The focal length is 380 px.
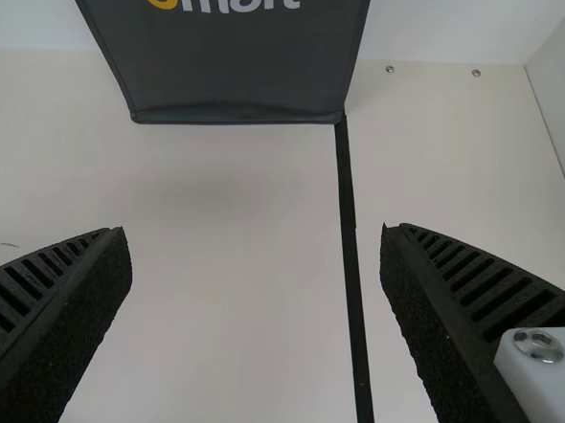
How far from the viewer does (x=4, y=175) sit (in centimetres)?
48.5

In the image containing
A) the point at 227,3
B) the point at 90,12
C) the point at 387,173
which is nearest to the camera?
the point at 227,3

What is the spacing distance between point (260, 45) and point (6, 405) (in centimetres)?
40.5

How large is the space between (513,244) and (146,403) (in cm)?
46.6

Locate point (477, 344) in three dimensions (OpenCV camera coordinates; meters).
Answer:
(0.036, 0.024, 0.069)

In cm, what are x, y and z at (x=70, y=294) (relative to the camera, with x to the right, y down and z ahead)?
(-4.7, 1.8, 8.2)

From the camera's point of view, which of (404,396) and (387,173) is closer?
(404,396)

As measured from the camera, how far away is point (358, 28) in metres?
0.397

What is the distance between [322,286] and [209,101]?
0.278 meters

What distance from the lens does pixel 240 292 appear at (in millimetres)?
432

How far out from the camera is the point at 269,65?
435 millimetres

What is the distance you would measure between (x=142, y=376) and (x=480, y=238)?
1.405ft

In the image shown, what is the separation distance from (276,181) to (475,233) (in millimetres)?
263

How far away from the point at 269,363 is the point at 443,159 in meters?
0.356

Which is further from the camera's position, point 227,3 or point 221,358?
point 221,358

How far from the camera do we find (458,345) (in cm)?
7.0

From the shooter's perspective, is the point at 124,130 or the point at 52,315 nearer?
the point at 52,315

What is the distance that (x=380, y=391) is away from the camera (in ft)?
1.290

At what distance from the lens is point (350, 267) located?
17.77 inches

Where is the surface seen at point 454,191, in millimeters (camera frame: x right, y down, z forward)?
(229, -26, 500)

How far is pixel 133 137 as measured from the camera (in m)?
0.517

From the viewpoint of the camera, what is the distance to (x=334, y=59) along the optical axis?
43.5 cm

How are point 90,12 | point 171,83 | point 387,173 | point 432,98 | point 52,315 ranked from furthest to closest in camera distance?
point 432,98 → point 387,173 → point 171,83 → point 90,12 → point 52,315
